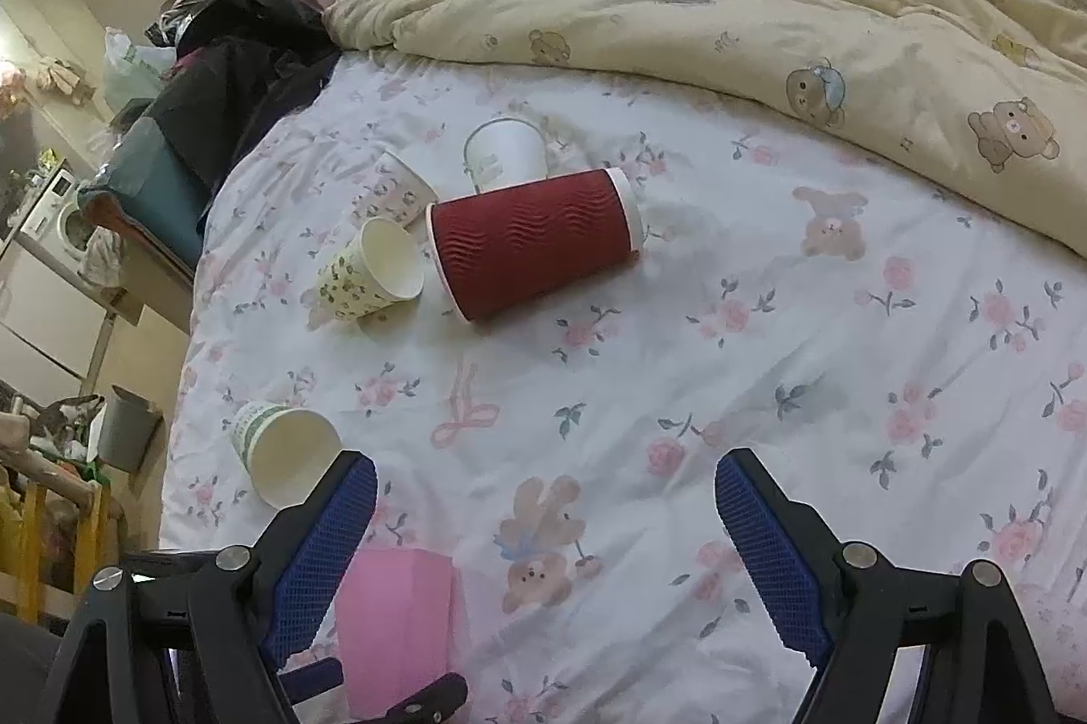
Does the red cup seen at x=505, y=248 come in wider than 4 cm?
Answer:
yes
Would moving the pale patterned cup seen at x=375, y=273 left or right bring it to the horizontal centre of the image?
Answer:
right
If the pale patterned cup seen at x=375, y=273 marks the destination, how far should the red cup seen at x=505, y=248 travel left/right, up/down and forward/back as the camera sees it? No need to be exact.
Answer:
left: 10 cm; down: 1 cm; forward: 5 cm
